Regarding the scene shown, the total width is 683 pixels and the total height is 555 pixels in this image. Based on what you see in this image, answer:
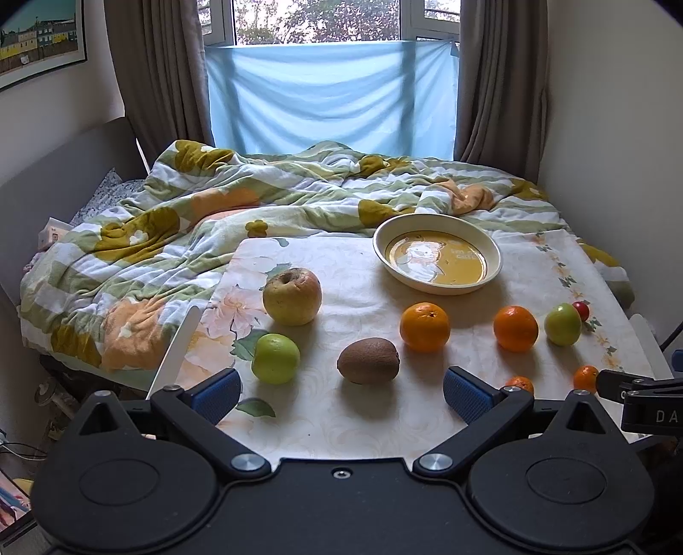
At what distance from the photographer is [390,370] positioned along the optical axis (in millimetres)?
300

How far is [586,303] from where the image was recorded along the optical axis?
0.391m

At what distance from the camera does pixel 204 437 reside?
2.73 inches

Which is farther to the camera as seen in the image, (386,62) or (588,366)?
(386,62)

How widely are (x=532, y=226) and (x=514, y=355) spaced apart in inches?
28.90

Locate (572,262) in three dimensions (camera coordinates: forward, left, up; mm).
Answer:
(462, -413, 65)

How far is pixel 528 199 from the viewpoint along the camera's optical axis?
1.023 meters

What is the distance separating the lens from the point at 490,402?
0.095 m

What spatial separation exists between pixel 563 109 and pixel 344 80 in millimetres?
1025

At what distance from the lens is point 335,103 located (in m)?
1.367

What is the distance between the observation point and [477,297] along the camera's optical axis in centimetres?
40.7

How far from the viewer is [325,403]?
1.002 ft

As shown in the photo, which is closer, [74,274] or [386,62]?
[74,274]

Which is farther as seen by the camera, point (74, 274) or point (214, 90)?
point (214, 90)

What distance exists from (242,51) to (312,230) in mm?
1146

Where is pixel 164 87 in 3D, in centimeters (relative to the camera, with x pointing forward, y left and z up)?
(107.4, 83.3, 98.9)

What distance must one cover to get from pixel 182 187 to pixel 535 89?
61.47 inches
